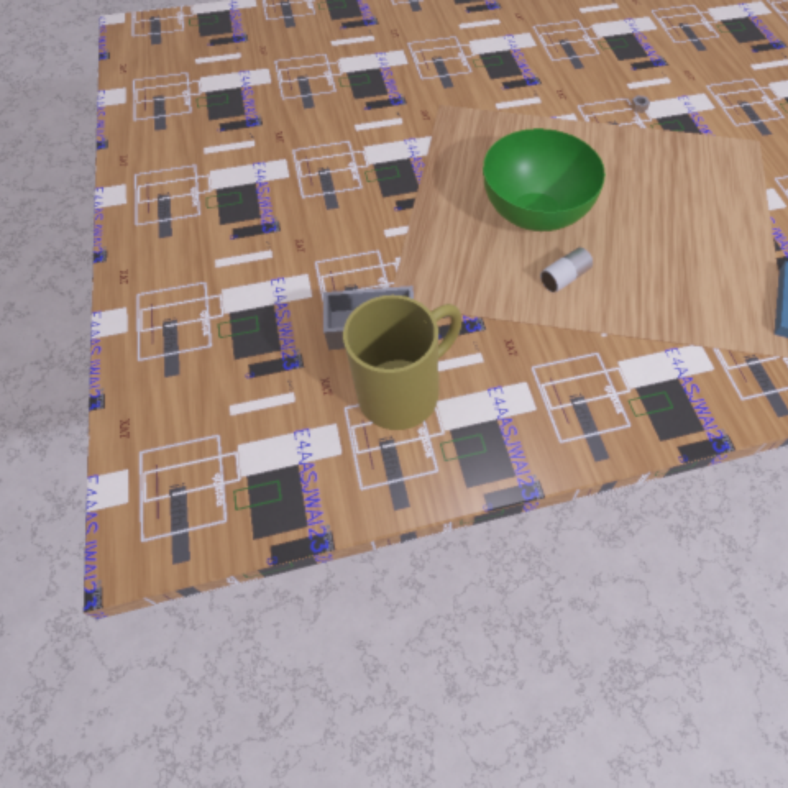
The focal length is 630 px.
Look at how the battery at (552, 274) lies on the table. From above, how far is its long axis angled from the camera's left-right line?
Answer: 37 degrees.
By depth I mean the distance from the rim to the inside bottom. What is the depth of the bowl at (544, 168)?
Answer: 5.7 cm.
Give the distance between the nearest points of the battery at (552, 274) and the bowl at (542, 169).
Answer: 2.5 cm.
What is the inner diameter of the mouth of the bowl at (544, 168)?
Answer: 12.4 cm.
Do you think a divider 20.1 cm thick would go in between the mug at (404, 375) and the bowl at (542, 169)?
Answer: No.
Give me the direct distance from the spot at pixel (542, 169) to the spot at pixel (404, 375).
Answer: 35.3 cm.
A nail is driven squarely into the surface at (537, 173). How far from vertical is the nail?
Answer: 43 degrees.
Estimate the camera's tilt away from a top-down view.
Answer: 30 degrees.
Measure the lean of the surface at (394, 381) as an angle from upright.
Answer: 0 degrees.
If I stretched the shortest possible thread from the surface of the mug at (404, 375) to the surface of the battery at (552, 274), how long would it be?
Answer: 12.0 cm.
